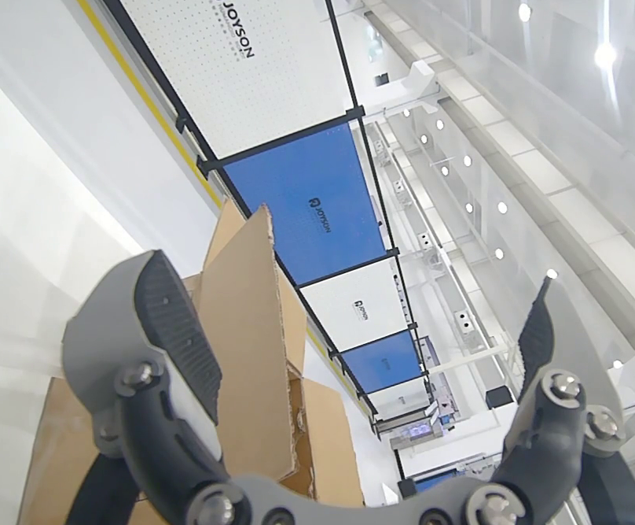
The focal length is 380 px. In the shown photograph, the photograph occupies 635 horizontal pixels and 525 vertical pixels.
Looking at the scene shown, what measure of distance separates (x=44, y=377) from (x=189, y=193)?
7.018 feet

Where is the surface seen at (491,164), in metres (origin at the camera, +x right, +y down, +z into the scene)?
(3.176, -1.789, 6.567)

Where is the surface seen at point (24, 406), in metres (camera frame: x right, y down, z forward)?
(-0.266, 0.130, 0.354)

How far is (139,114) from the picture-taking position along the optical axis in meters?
2.071

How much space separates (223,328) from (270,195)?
106.54 inches

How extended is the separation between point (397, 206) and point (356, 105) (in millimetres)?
5063

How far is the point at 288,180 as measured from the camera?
2869 millimetres

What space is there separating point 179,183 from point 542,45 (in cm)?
568.0

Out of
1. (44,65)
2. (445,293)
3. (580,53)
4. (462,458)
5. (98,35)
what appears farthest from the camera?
(445,293)

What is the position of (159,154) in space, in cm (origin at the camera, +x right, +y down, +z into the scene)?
(-88.2, -60.6, 218.0)

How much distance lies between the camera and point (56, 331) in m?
0.414

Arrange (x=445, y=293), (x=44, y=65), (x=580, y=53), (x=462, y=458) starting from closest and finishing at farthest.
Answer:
(x=44, y=65), (x=580, y=53), (x=462, y=458), (x=445, y=293)

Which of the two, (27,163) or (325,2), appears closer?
(27,163)

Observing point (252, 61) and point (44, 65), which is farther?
point (252, 61)

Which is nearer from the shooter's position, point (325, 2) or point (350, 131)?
point (325, 2)

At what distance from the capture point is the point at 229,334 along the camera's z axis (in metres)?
0.303

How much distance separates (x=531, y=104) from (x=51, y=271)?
6951 millimetres

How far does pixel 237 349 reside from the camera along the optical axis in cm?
28.6

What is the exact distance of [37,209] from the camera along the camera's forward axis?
0.443 meters

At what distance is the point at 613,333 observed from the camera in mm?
4762

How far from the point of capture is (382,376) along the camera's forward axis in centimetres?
516.0

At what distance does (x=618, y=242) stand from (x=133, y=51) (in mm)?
5867

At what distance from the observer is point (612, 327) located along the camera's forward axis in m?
4.760
